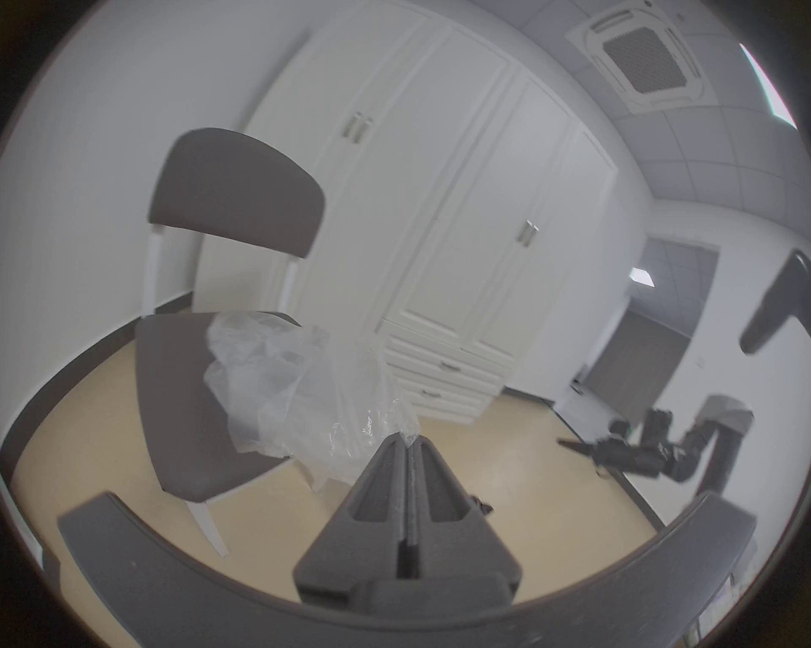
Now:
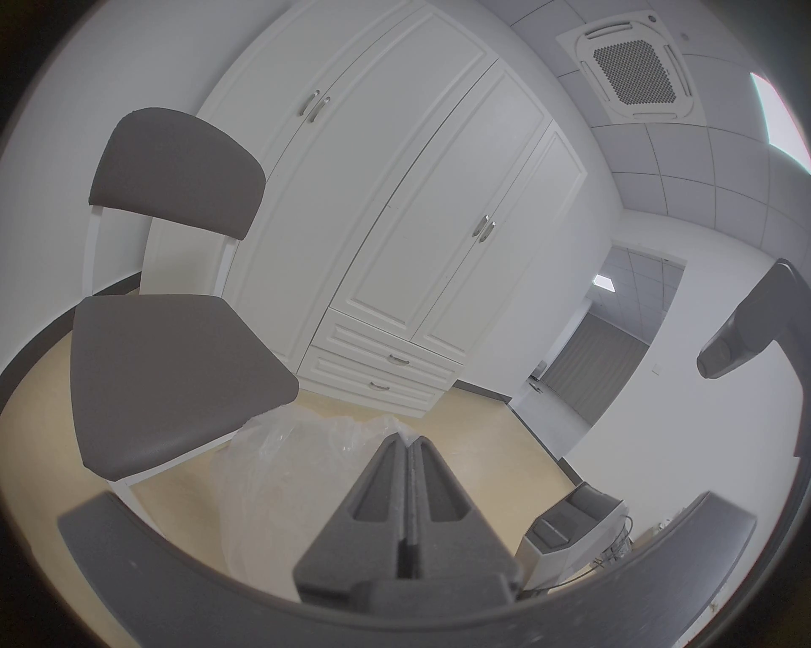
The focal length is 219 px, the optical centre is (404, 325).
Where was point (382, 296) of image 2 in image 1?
[434, 305]
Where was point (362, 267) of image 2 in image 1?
[414, 278]
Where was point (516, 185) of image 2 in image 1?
[553, 188]
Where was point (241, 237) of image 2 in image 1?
[303, 255]
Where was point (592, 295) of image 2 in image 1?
[630, 291]
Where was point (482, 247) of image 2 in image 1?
[527, 252]
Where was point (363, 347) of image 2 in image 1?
[417, 356]
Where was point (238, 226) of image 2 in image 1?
[300, 244]
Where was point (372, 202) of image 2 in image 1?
[420, 216]
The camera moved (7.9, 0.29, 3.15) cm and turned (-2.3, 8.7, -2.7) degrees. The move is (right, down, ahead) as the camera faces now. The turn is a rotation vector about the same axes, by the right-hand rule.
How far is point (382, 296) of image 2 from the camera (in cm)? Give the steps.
In image 1: (434, 305)
Lens distortion: small
Corrected for the turn = (434, 305) rotated by (2.3, -8.7, 2.7) degrees = (402, 297)
Disparity in x = 402 - 382 = 20 px
Pixels from centre = 402 - 404 = -2 px
Depth = (focal length × move right - pixels from centre × move ahead) / disparity = (219 × 7.9 - (-2) × 3.15) / 20 = (1730.1 - (-6.3)) / 20 = 1736.4 / 20 = 86.8 cm
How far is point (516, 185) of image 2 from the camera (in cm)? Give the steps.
In image 1: (553, 188)
Lens distortion: too large to triangulate
Depth ≈ 80.6 cm
